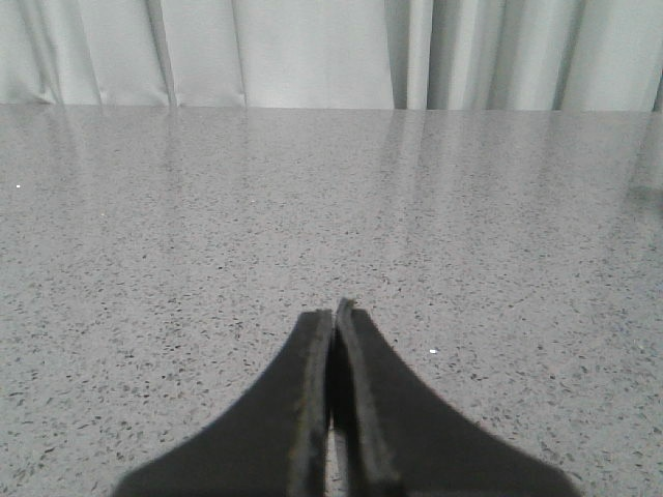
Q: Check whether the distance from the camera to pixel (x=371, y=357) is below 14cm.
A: yes
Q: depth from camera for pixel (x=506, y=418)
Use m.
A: 0.198m
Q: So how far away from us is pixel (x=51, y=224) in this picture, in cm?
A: 34.5cm
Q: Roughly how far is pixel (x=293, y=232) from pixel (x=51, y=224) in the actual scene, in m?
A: 0.163m
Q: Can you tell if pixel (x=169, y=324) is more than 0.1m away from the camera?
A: yes
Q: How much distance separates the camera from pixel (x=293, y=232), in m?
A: 0.340m
